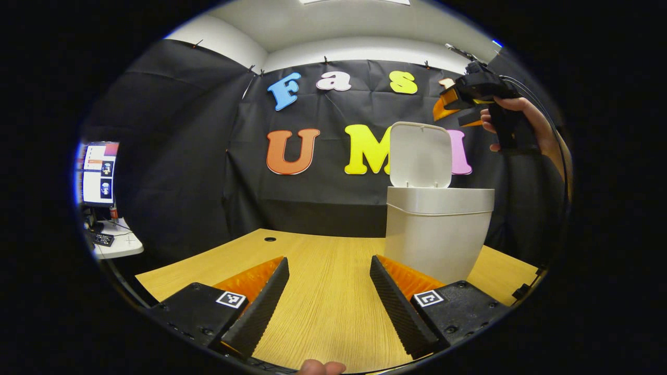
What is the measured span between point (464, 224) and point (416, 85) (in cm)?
105.8

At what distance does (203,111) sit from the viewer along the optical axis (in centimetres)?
62.1

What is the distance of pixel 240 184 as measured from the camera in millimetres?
860

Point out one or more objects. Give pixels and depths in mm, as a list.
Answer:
- worktop (323,291): 322 mm

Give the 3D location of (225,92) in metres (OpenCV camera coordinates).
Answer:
(-0.684, -0.725, 0.727)

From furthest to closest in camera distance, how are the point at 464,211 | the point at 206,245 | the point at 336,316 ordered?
the point at 206,245 > the point at 336,316 > the point at 464,211

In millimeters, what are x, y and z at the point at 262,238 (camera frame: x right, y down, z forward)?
(-296, 234, 654)

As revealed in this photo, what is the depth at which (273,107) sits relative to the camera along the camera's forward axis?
2.860 ft

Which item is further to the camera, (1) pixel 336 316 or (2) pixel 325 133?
(2) pixel 325 133

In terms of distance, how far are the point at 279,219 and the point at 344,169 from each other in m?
0.446

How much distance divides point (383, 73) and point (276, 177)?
1012 millimetres

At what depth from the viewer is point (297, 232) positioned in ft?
2.695

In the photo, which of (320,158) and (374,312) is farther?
(320,158)

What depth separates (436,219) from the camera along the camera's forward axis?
0.199 meters

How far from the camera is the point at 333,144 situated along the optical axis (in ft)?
2.676

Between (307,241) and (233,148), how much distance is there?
73.7cm

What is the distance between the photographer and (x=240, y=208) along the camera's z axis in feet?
2.817

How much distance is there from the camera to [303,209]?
817 mm
